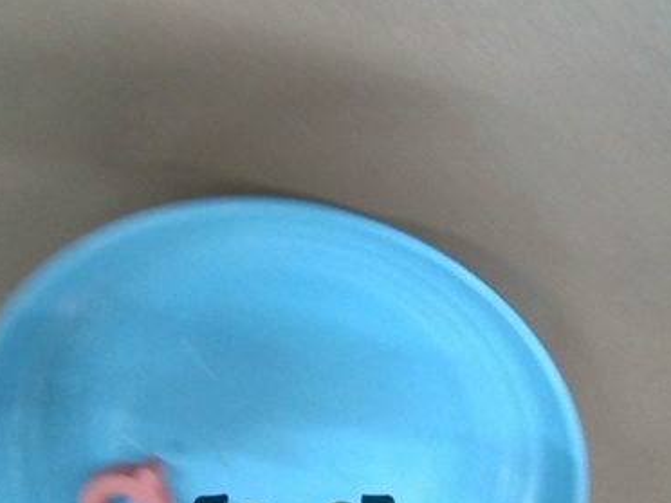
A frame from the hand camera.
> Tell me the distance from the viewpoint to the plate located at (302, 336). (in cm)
roughly 22.0 centimetres
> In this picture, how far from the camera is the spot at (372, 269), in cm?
roughly 20.8 centimetres
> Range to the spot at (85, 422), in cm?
roughly 23.2 centimetres
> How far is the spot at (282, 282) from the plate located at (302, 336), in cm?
roughly 1.9 centimetres
